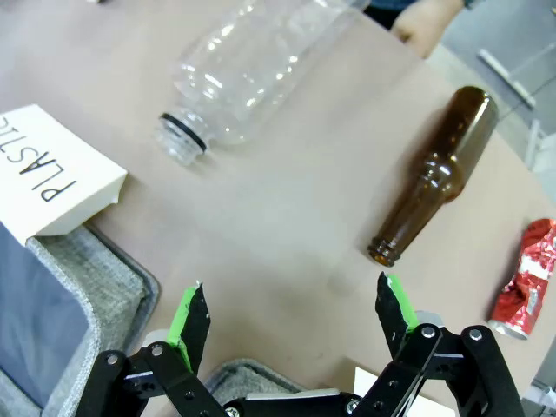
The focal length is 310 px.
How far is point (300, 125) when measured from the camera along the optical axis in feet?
0.870

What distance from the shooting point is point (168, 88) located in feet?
0.838

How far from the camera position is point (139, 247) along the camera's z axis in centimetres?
24.0

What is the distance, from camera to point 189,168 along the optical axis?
0.251 m

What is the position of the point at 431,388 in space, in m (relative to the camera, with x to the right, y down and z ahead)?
(0.152, 0.173, 0.257)

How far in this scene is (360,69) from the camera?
278 mm

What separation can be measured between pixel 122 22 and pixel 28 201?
21.9 centimetres

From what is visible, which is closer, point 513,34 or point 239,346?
point 239,346

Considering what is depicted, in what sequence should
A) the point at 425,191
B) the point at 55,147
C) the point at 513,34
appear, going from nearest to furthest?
the point at 55,147, the point at 425,191, the point at 513,34

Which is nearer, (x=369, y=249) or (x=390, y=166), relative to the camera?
(x=369, y=249)

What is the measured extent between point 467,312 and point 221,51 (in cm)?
34.0

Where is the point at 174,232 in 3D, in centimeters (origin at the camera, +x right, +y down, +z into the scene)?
(-8.3, 1.4, 24.5)

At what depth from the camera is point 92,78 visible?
0.248 m

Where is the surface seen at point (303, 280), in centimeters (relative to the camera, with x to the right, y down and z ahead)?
(2.1, 5.3, 25.3)

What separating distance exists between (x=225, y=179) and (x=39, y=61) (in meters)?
0.254

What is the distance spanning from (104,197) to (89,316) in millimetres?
96

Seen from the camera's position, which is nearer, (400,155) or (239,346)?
(239,346)

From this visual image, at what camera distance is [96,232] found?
0.235 m

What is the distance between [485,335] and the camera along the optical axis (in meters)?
0.092

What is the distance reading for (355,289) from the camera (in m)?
0.257

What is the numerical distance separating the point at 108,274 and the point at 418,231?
22.9 centimetres

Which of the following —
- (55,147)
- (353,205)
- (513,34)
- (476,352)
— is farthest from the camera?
(513,34)

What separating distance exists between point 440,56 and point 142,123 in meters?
1.633
